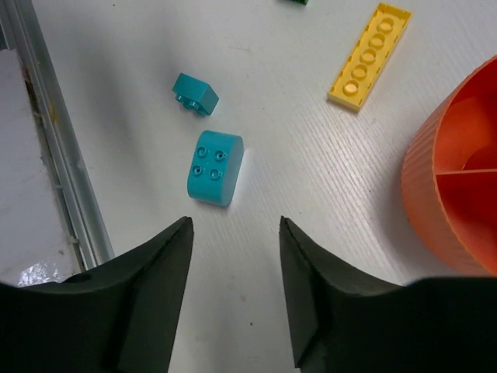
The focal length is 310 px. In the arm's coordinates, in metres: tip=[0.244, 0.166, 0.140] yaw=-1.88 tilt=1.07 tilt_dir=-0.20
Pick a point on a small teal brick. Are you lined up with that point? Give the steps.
Small teal brick: pixel (218, 155)
Going straight down, the gripper lands at: (269, 233)
Gap right in the image ≈ -0.037 m
Gap up in the image ≈ 0.063 m
Image right, in the arm's axes = (cos(yaw), sin(yaw)) = (cos(-1.88), sin(-1.88)) = (-0.304, -0.953)
Image up, in the arm's axes = (-sin(yaw), cos(yaw)) = (0.953, -0.304)
Move = gap right · image right + gap up · image up = -0.037 · (-0.304, -0.953) + 0.063 · (0.953, -0.304) = (0.071, 0.016) m
Target = tip + move = (0.244, 0.166) + (0.071, 0.016) = (0.315, 0.182) m
Length of the move = √(0.071² + 0.016²) = 0.073 m
Lined up (within 0.02 m)? 0.073 ≥ 0.02, so no
